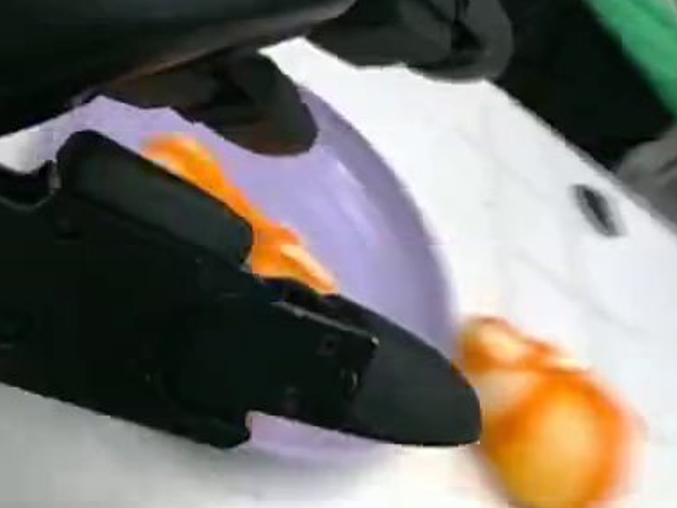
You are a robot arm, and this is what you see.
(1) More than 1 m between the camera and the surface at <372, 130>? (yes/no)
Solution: no
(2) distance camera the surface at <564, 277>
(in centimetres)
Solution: 51.3 cm
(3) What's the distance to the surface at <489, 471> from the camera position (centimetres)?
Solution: 33.8 cm
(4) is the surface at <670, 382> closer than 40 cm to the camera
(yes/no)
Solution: no
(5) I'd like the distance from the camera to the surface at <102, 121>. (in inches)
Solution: 11.7 in
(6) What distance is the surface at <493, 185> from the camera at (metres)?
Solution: 0.522 m
